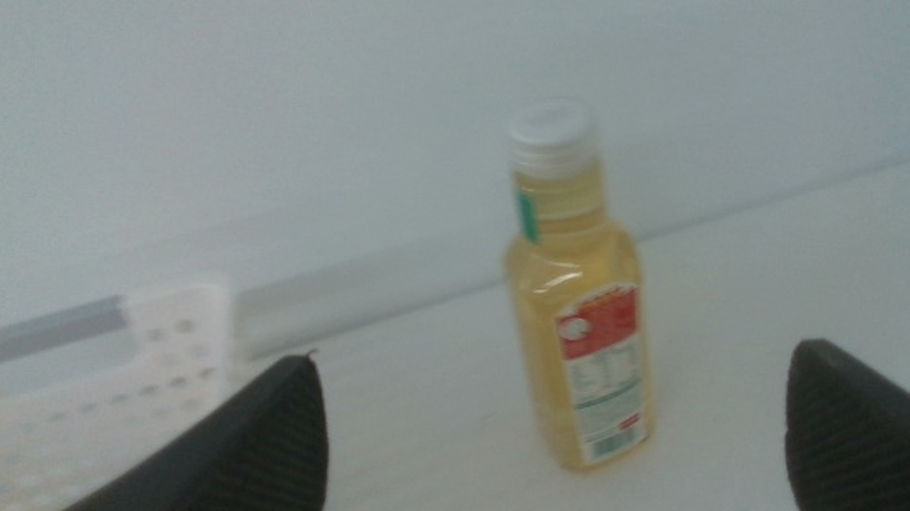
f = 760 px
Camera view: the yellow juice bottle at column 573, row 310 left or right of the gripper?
right
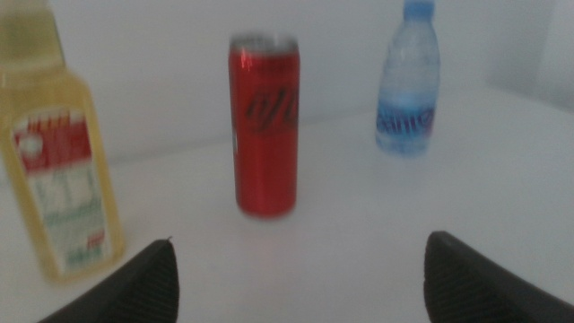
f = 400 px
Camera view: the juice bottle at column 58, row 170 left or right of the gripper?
left
